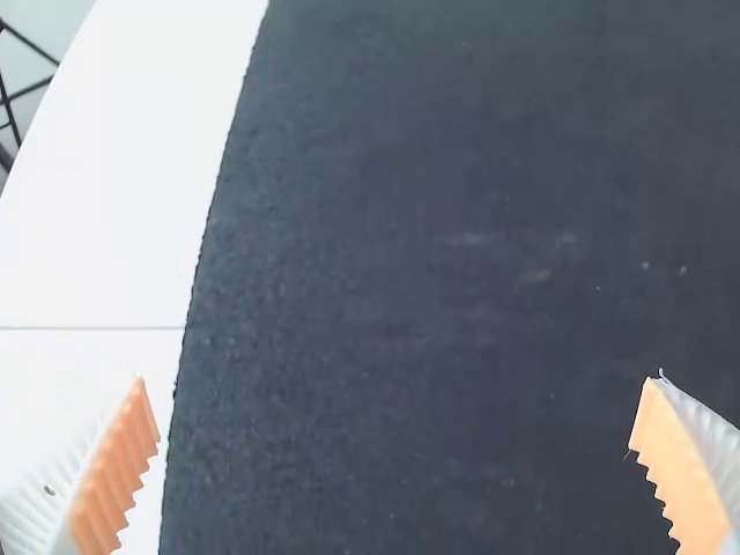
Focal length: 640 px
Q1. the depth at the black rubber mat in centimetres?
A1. 39.2

